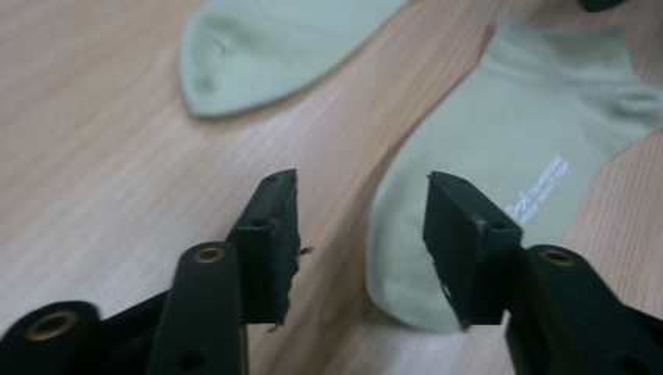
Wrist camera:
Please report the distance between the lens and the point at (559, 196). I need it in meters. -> 0.148 meters
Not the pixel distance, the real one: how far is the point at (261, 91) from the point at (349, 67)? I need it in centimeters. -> 4.5 centimeters
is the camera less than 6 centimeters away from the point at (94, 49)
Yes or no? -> No
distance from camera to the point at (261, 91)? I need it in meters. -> 0.156 meters
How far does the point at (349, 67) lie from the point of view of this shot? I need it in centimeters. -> 16.8 centimeters
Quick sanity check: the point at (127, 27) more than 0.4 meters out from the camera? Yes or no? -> No
